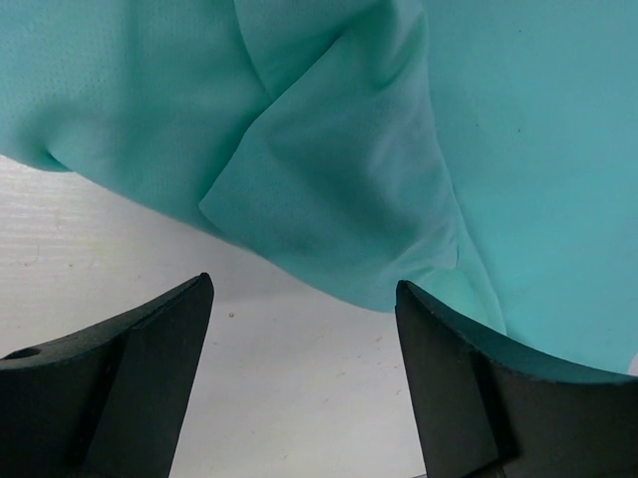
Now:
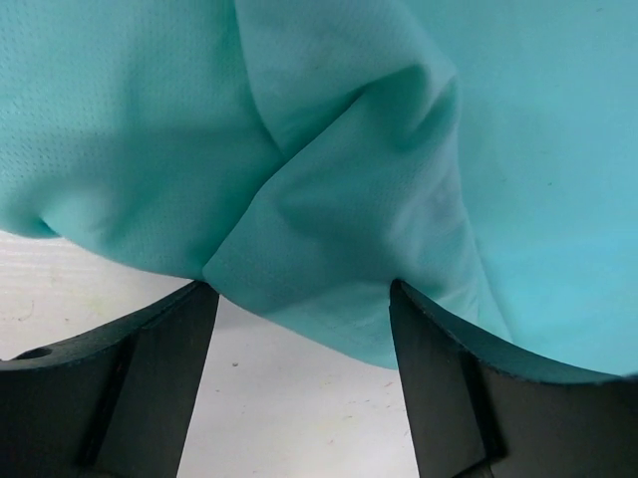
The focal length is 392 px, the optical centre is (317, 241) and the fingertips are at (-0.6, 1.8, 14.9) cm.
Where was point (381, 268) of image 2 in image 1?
[365, 199]
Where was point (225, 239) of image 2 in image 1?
[220, 174]
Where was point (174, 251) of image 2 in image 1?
[172, 184]
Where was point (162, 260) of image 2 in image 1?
[161, 193]
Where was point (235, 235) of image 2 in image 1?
[229, 169]
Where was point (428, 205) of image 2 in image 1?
[405, 141]
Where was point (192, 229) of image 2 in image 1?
[189, 163]
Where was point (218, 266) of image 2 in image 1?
[214, 199]
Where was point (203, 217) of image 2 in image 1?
[199, 151]
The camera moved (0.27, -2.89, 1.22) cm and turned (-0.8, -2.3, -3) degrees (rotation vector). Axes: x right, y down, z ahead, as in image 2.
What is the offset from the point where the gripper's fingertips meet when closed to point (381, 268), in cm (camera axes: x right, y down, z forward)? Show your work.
Same point in image 1: (365, 199)
Lens distortion: small
With the camera's turn undone = (365, 199) rotated by (0.8, 2.3, 3) degrees = (383, 196)
Disparity in y = 196 − 268 = -72 px
Pixels from centre = 196 − 241 = -45 px
Depth = (focal length × move down − pixels from centre × move ahead) / disparity = (392 × (-2.89) − (-45) × 1.22) / (-72) = (-1132.88 − (-54.9)) / (-72) = -1077.98 / (-72) = 15.0 cm
Right of the camera = (x − centre x) × depth / focal length = (381 − 317) × 15.0 / 392 = 2.4 cm
Down from the camera = (y − centre y) × depth / focal length = (268 − 241) × 15.0 / 392 = 1.0 cm
From the fingertips = (right, down, depth) − fingertips = (2.4, 1.0, 15.0) − (-0.6, 1.8, 14.9) = (3.0, -0.8, 0.1) cm
Would the fingertips close on that exact spot? maybe
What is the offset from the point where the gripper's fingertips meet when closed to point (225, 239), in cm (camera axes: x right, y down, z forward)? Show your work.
Same point in image 1: (220, 174)
Lens distortion: small
With the camera's turn undone = (220, 174) rotated by (0.8, 2.3, 3) degrees = (240, 164)
Disparity in y = 164 − 239 = -75 px
Pixels from centre = 164 − 241 = -77 px
Depth = (focal length × move down − pixels from centre × move ahead) / disparity = (392 × (-2.89) − (-77) × 1.22) / (-75) = (-1132.88 − (-93.94)) / (-75) = -1038.94 / (-75) = 13.9 cm
Right of the camera = (x − centre x) × depth / focal length = (225 − 317) × 13.9 / 392 = -3.3 cm
Down from the camera = (y − centre y) × depth / focal length = (239 − 241) × 13.9 / 392 = -0.1 cm
From the fingertips = (right, down, depth) − fingertips = (-3.3, -0.1, 13.9) − (-0.6, 1.8, 14.9) = (-2.7, -1.9, -1.0) cm
Would the fingertips close on that exact spot? no
